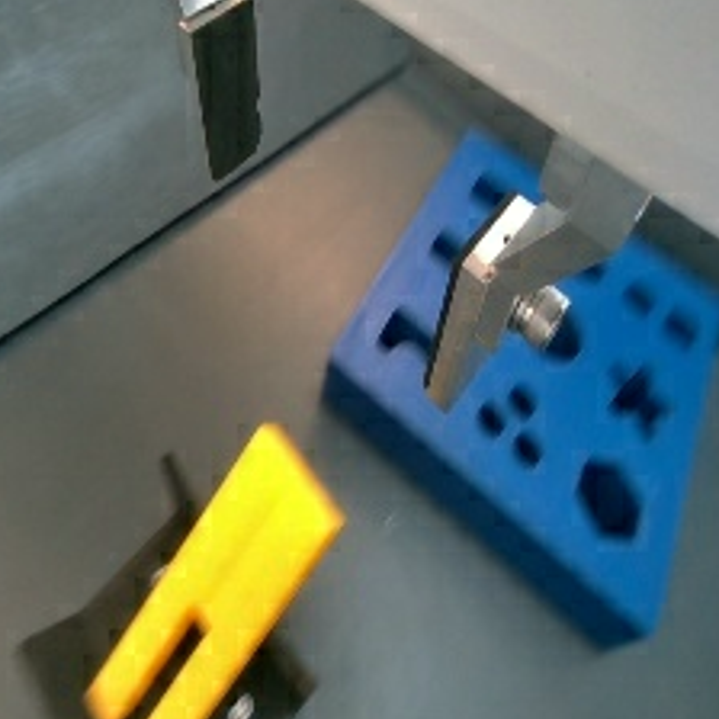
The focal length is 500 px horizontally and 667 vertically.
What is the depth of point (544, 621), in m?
0.33
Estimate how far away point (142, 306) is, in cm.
40.0
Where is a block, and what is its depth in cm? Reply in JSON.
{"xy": [572, 463], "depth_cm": 32.5}
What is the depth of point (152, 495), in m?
0.34
